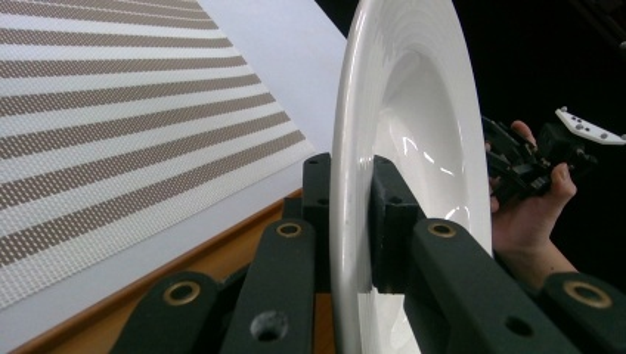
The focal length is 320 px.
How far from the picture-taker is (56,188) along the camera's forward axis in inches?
5.74

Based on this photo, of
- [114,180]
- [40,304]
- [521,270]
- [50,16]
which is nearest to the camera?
[40,304]

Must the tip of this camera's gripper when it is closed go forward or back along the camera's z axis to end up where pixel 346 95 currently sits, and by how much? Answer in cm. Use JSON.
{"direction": "back", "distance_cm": 3.5}

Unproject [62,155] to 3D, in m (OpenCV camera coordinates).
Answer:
(-0.122, -0.011, 0.155)

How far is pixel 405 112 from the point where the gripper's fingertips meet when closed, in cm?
8.2

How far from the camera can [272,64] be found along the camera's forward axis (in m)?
0.341

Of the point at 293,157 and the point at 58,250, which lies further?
the point at 293,157

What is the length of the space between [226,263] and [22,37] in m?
0.168

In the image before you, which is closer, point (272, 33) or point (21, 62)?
point (21, 62)

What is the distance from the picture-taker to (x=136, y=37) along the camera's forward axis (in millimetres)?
232

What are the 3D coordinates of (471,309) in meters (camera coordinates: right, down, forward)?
(0.026, 0.021, 0.052)

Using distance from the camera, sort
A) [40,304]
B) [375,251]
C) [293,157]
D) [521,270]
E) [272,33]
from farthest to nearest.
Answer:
[521,270] → [272,33] → [293,157] → [40,304] → [375,251]

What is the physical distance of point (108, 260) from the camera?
0.144m

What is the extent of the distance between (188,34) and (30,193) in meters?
0.189

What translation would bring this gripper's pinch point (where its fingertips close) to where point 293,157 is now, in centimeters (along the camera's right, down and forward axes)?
(-2.7, -1.9, 16.3)

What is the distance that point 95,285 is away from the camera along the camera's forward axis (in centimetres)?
13.5

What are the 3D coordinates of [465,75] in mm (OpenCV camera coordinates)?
(91, -60, 190)

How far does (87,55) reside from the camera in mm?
196

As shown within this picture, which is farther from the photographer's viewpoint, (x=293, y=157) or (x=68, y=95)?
(x=293, y=157)

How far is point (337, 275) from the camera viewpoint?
7.0 cm

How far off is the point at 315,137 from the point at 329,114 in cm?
6.2

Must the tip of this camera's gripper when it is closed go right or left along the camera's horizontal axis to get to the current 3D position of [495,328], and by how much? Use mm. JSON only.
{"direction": "right", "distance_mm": 18}

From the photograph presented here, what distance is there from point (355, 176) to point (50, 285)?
132 mm

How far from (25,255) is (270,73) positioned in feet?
0.839

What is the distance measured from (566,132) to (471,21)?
30.21 inches

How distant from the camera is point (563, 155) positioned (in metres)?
0.353

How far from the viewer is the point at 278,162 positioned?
10.14 inches
